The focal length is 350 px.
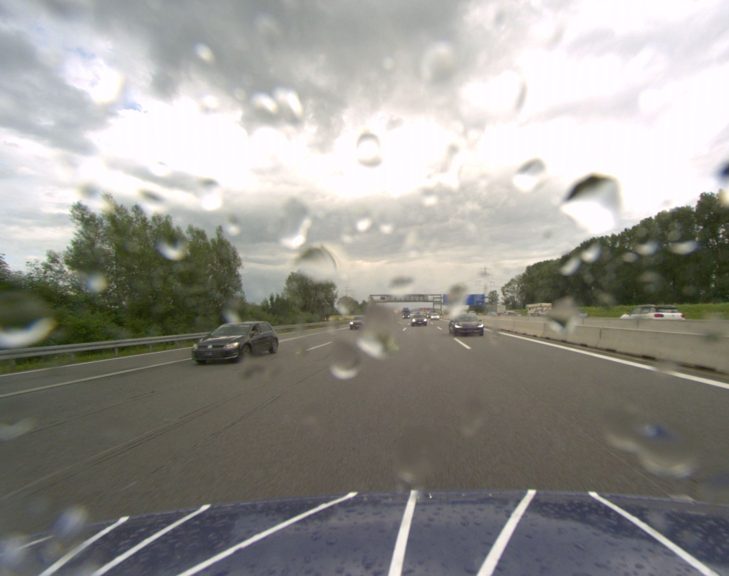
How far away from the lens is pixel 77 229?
23.7m

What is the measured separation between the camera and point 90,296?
22.0m

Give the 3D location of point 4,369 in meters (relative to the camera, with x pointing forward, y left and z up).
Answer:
(15.86, 13.96, -3.34)

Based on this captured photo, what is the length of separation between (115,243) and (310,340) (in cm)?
1218

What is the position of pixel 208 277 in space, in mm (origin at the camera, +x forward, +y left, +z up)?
(27230, 10849, 633)

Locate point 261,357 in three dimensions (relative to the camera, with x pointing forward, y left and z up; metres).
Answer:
(15.56, 4.24, -3.02)

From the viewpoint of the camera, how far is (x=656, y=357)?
8.65 metres

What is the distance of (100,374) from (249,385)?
6.58 m

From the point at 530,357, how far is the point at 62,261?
2638 cm

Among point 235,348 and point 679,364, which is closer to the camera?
point 679,364

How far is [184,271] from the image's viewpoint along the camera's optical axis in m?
27.0

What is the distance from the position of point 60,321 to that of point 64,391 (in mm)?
11278

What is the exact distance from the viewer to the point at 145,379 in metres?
10.8

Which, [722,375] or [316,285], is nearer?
[722,375]

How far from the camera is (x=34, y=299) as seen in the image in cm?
1965

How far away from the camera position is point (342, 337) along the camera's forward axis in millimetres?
26353

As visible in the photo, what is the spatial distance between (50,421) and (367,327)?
3236cm

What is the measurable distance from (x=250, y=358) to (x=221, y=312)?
57.6ft

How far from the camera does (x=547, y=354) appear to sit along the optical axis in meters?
11.9

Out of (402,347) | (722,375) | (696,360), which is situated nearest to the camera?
(722,375)

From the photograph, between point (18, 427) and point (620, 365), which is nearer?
point (18, 427)

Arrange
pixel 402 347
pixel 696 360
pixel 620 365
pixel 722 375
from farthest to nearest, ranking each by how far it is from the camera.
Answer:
1. pixel 402 347
2. pixel 620 365
3. pixel 696 360
4. pixel 722 375

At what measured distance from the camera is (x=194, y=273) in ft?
89.1
